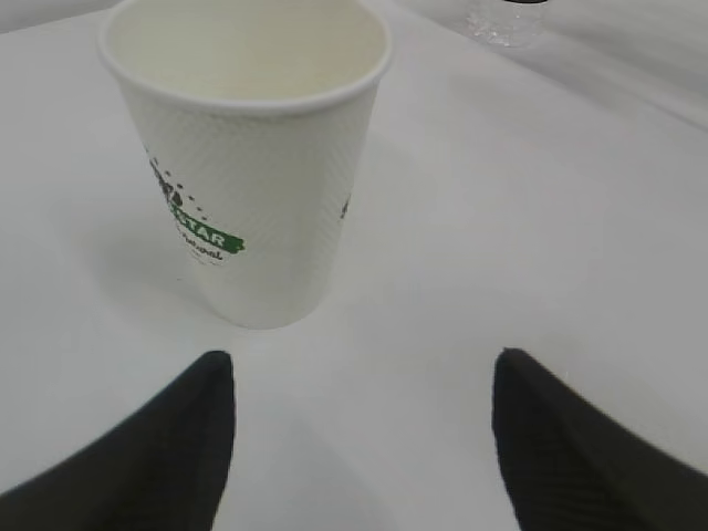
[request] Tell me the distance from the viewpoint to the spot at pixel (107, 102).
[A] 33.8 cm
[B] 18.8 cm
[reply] [A] 33.8 cm
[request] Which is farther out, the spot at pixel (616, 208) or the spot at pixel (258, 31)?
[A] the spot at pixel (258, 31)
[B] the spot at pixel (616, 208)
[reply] [B] the spot at pixel (616, 208)
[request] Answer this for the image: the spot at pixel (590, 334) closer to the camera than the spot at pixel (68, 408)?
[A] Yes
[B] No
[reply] [B] No
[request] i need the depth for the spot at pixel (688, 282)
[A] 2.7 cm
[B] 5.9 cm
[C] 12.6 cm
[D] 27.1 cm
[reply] [D] 27.1 cm
